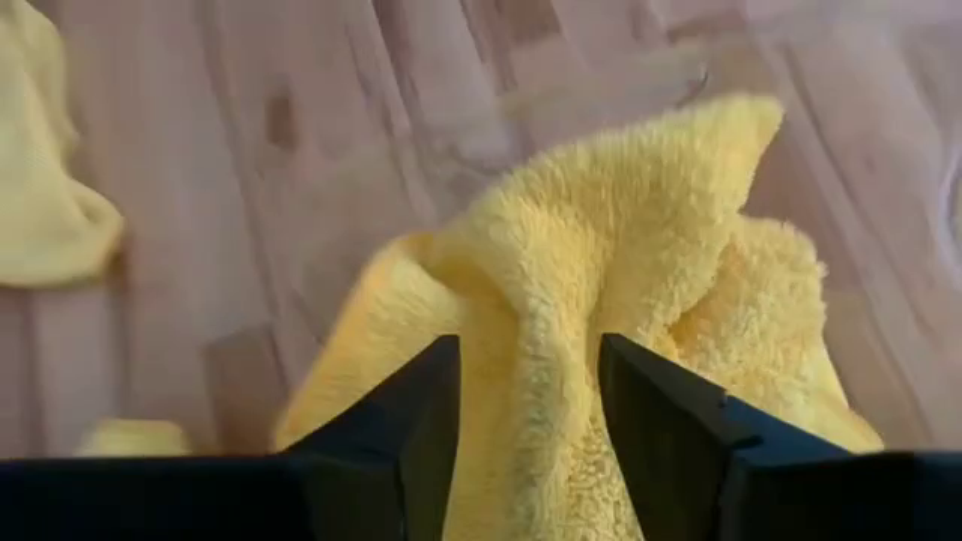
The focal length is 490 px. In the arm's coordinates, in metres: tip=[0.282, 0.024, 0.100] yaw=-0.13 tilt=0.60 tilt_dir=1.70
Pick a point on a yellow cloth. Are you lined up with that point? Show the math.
Yellow cloth: pixel (62, 224)
Spot straight below the gripper: (555, 366)
Offset right in the image ≈ -0.246 m
Offset up in the image ≈ 0.070 m
Image right, in the arm's axes = (cos(yaw), sin(yaw)) = (cos(-0.13), sin(-0.13)) = (0.992, -0.130)
Image up, in the arm's axes = (-sin(yaw), cos(yaw)) = (0.130, 0.992)
Move = offset right × image right + offset up × image up = -0.246 × (0.992, -0.130) + 0.070 × (0.130, 0.992) = (-0.235, 0.101) m
New position = tip + move = (0.282, 0.024) + (-0.235, 0.101) = (0.047, 0.125) m
Distance to move = √((-0.235)² + 0.101²) = 0.256 m
Lined up (within 0.02 m)? 0.256 ≥ 0.02, so no
